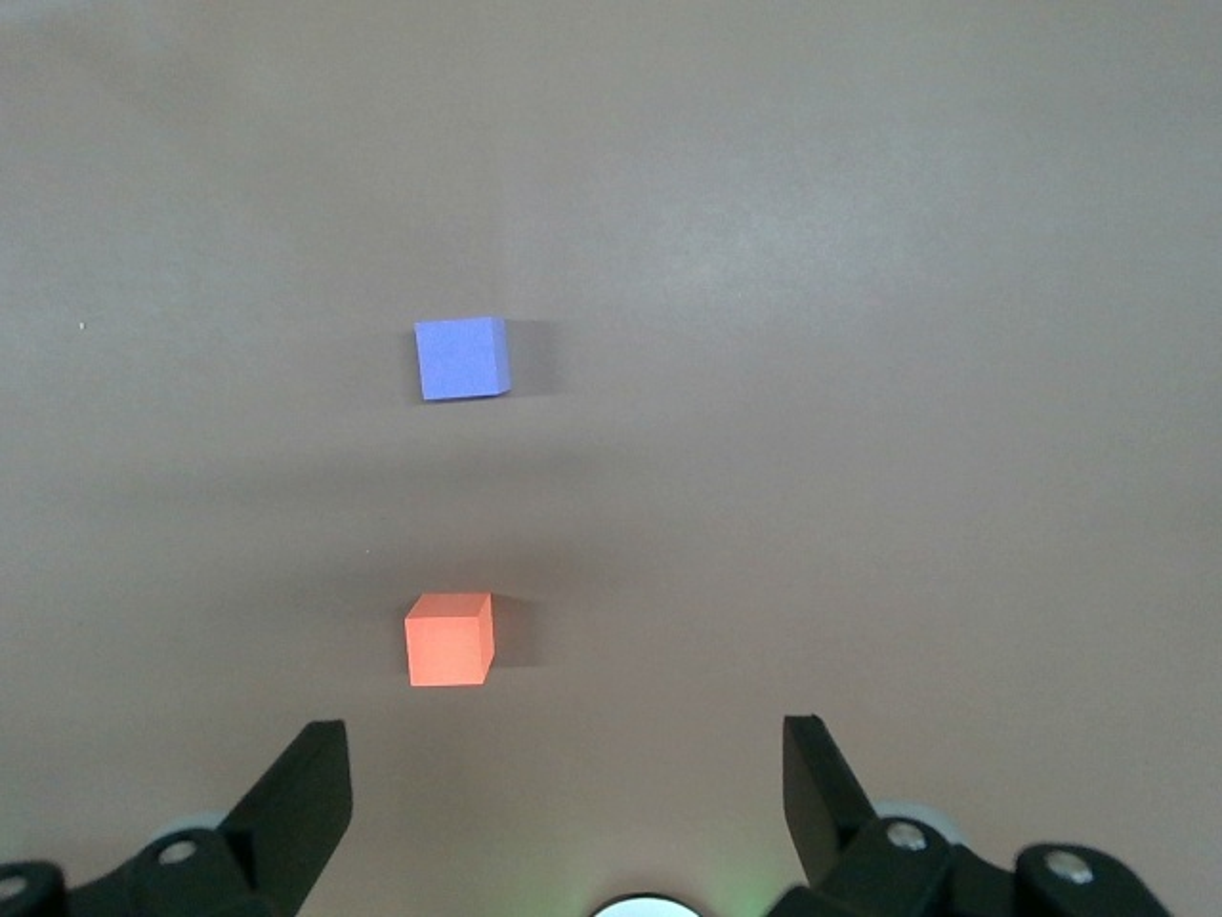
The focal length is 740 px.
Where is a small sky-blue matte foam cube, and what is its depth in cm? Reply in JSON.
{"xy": [464, 352], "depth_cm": 56.9}
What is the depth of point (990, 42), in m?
0.570
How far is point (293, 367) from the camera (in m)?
0.633
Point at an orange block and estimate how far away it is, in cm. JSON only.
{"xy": [447, 625], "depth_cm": 61.0}
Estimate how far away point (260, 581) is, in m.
0.668
